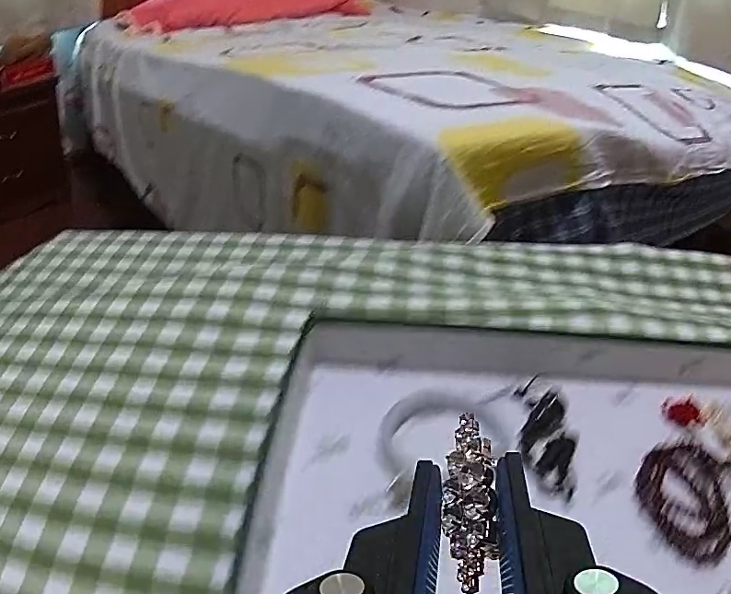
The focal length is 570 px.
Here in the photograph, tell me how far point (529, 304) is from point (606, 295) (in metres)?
0.10

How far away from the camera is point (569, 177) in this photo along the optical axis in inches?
25.58

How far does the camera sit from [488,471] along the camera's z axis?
0.12m

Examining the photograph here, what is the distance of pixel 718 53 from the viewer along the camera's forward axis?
1365mm

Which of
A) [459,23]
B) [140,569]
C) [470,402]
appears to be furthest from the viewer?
[459,23]

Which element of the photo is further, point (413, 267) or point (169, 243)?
point (169, 243)

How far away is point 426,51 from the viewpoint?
1114 mm

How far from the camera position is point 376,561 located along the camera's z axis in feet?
0.27

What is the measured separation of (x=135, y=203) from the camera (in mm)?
1835

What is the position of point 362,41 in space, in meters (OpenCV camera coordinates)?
(-0.027, -0.592, 1.227)

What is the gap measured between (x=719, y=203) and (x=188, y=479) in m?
1.21

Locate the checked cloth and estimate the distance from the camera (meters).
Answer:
(29, 457), 0.283 meters

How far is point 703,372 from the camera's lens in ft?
1.07

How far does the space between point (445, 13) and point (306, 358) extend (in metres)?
2.39

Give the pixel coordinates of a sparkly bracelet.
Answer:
(469, 504)

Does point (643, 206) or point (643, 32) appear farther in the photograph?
point (643, 32)

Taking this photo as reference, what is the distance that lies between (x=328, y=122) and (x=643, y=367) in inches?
19.15

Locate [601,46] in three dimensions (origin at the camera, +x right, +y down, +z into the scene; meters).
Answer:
(0.744, -0.851, 1.629)

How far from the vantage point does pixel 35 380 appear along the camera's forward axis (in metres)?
0.34
